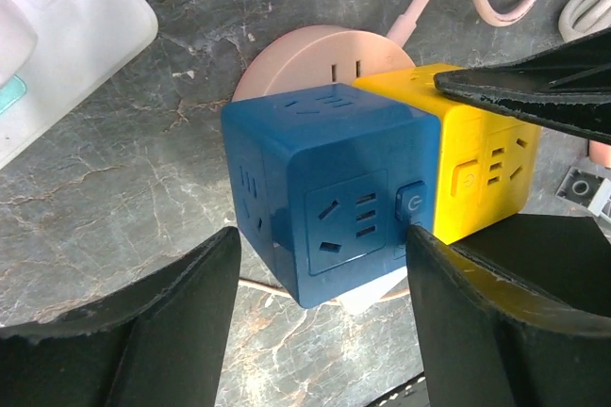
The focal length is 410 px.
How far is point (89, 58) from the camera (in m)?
0.127
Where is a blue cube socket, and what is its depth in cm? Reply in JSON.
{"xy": [332, 149], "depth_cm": 11.6}
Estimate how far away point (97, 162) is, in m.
0.168
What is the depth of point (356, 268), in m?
0.137
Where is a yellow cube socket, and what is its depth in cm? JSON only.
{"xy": [490, 142], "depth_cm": 15.5}
